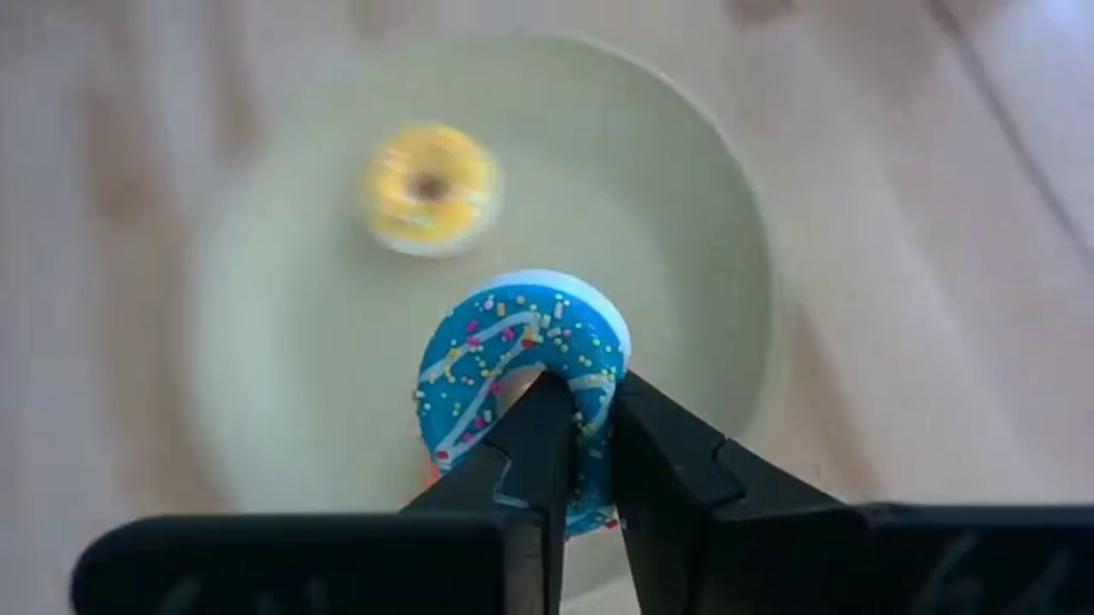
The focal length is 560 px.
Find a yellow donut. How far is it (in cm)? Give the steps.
Location: (428, 190)
Opposite edges: (429, 125), (429, 253)
Span in the image = 253 − 125 = 128 px
True span ≈ 4.5 cm
Distance from the camera = focal length × true span / span in the image = 560 × 4.5 / 128 = 19.7 cm
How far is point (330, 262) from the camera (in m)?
0.20
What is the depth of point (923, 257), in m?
0.19
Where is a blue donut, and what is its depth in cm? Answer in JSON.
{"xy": [537, 318], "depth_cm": 9.3}
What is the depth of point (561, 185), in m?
0.20
